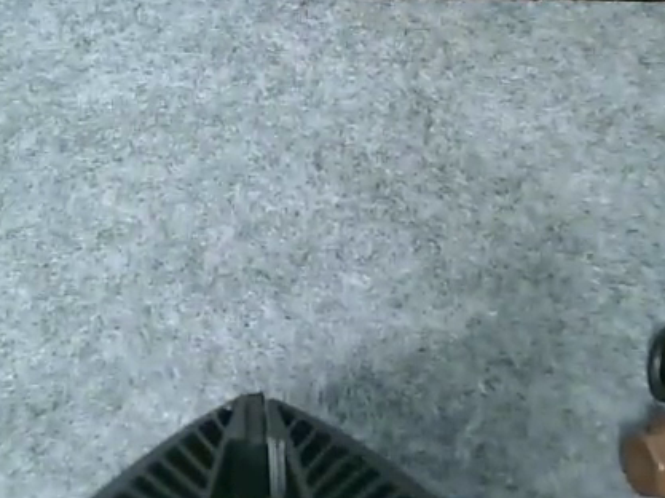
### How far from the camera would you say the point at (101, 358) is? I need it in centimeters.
Approx. 17.0 cm

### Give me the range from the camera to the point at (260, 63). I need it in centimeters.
Approx. 20.9 cm

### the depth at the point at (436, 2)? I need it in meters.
Approx. 0.221 m

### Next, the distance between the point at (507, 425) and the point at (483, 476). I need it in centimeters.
Approx. 1.3 cm

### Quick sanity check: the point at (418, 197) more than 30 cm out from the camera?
No

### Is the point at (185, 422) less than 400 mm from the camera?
Yes

